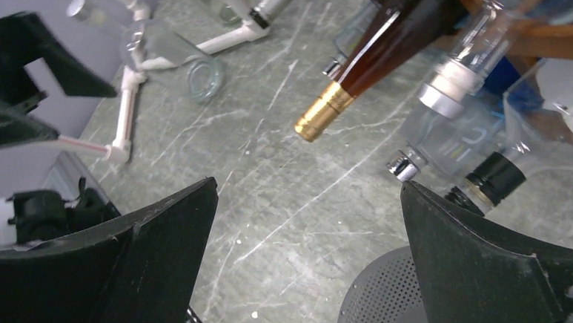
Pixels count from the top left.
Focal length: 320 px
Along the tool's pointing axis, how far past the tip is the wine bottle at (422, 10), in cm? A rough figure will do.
about 18 centimetres
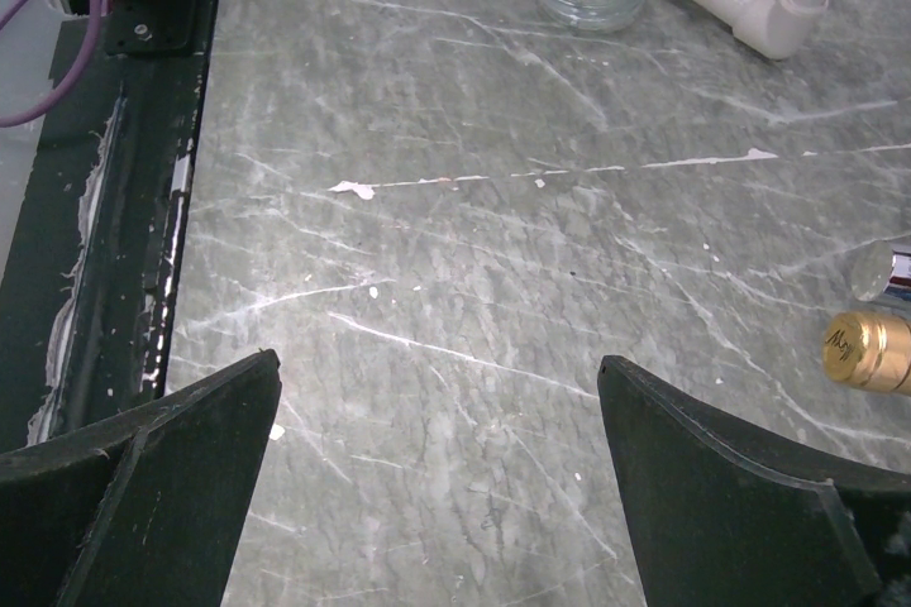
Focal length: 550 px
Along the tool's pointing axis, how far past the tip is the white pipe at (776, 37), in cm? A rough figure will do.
about 34 centimetres
